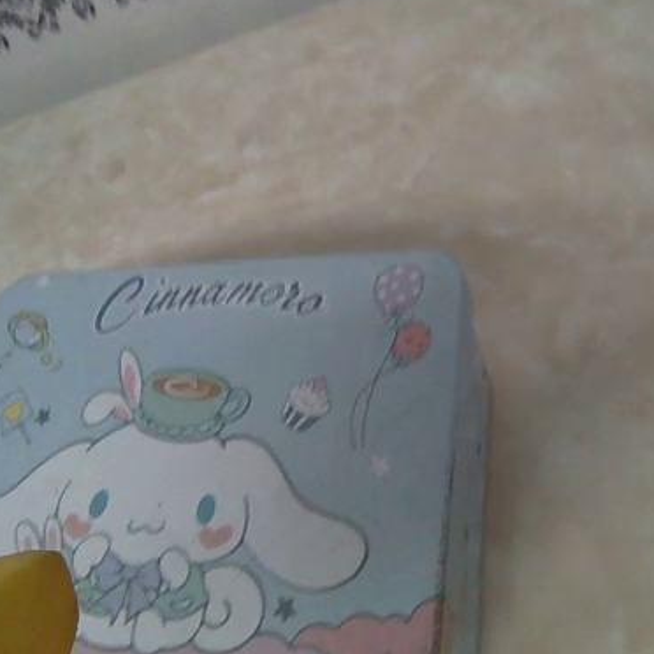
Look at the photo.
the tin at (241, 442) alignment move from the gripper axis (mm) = 48 to the left, 42 down
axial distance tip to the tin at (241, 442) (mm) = 93
